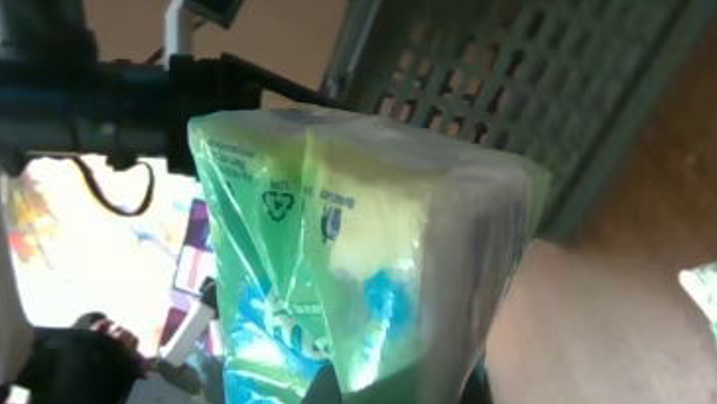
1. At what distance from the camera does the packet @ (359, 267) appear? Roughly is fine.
7 cm
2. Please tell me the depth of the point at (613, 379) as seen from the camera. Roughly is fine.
51 cm
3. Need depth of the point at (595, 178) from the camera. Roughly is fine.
61 cm
